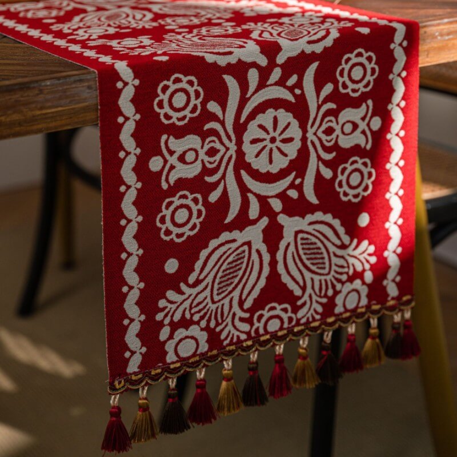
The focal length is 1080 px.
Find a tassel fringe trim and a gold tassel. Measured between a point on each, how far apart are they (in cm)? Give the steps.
Tassel fringe trim: at (256, 387), depth ≈ 113.1 cm
Gold tassel: at (228, 392), depth ≈ 111.3 cm
Gap in the image plane ≈ 3.0 cm
Depth gap = 113.1 − 111.3 = 1.8 cm
Total distance = √(gap in the image plane² + depth gap²) = √(3.0² + 1.8²) = 3.5 cm
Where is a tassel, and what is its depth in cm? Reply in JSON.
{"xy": [143, 421], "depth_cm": 107.0}
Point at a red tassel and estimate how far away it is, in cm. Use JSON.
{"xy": [201, 403], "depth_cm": 110.3}
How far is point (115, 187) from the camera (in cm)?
99.6
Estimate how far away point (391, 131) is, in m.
1.135
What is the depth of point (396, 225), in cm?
116.8
